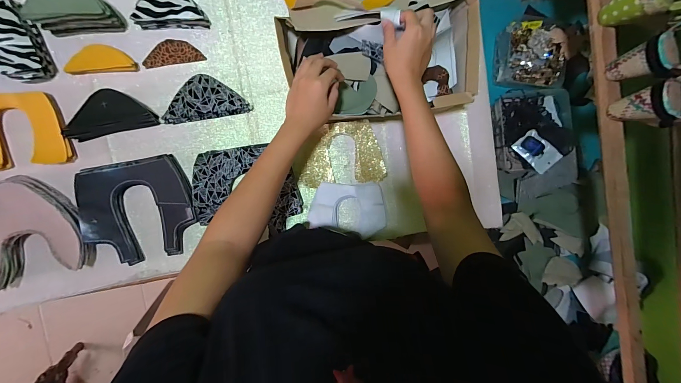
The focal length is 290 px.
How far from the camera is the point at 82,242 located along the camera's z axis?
0.509 m

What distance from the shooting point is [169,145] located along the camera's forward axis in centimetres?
55.4

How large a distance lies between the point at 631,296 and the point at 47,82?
118.3 centimetres

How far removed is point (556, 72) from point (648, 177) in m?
0.372

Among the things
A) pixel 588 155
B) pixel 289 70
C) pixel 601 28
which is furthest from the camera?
pixel 588 155

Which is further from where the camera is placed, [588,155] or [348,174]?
[588,155]

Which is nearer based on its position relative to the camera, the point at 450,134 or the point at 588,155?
the point at 450,134

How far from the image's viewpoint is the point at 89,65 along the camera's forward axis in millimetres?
511

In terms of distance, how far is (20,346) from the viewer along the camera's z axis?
1231 mm

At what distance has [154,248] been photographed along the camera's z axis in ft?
1.854

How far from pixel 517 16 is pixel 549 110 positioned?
26.4 centimetres

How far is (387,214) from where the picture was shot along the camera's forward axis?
62.1cm

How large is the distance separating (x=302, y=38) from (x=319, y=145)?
7.90 inches

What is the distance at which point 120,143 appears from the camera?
1.783 feet

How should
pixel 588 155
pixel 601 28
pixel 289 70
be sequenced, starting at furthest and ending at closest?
1. pixel 588 155
2. pixel 601 28
3. pixel 289 70

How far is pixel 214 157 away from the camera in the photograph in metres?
0.538

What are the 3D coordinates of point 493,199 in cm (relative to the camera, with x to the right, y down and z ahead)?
(34.1, 1.9, 63.9)

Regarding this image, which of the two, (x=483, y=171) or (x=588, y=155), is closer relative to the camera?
(x=483, y=171)

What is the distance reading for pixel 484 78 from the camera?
0.604m

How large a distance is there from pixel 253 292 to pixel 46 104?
54.3 centimetres

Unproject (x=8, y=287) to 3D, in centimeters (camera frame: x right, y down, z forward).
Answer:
(-60.3, 17.4, 52.0)

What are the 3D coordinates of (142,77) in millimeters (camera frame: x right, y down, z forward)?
(-368, -212, 533)

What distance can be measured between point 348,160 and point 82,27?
20.81 inches
